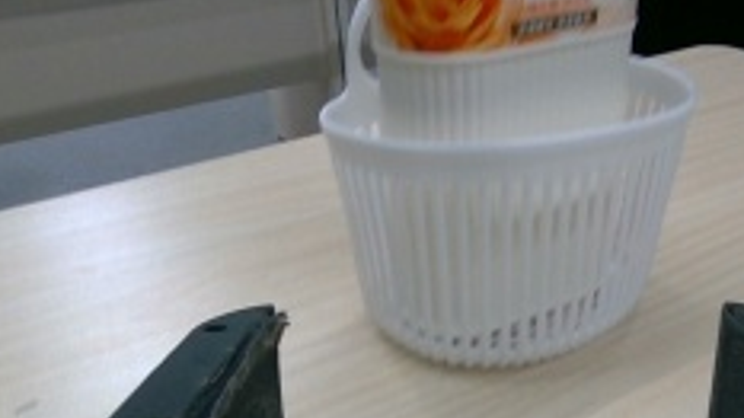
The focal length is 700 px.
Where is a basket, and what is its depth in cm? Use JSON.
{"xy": [502, 228], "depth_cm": 23.4}
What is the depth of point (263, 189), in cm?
42.4
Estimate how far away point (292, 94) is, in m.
1.921
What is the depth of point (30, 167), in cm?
207.7
